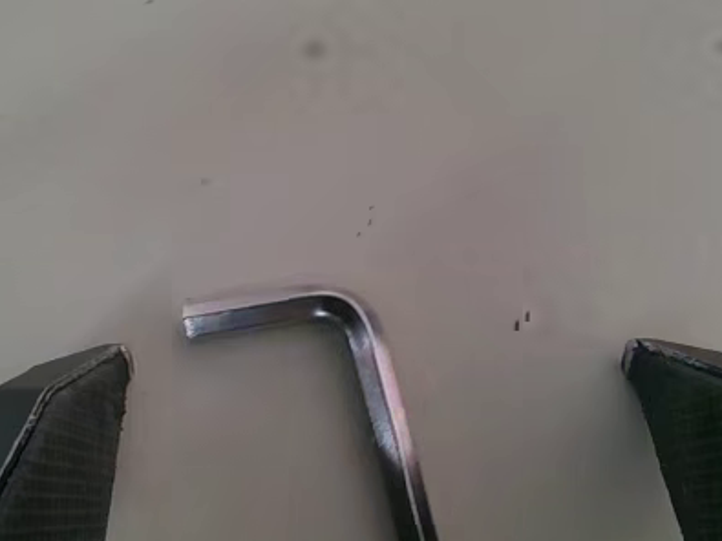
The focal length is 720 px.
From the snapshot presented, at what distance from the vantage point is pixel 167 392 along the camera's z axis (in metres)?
0.10

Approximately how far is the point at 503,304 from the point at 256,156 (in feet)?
0.15

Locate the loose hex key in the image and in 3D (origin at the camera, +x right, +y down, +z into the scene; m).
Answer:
(386,412), at (0.003, 0.019, 0.099)

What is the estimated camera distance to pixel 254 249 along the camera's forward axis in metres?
0.11

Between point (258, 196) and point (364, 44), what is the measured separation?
34 millimetres

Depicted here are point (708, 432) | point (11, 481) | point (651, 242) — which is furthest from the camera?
point (651, 242)

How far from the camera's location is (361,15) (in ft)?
0.43

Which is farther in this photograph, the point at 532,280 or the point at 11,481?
the point at 532,280

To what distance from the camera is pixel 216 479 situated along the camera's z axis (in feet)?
0.31

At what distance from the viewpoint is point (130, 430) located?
0.315ft

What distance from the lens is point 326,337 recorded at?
0.337 ft

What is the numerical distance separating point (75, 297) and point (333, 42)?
6.2 centimetres

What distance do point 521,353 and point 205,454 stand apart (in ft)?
0.15

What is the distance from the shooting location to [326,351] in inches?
4.01

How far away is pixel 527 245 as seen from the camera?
0.374 ft

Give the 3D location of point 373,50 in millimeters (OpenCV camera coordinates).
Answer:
(2, -38, 130)

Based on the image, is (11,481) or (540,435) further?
(540,435)

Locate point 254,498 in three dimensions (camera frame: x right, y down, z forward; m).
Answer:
(-0.014, 0.030, 0.093)
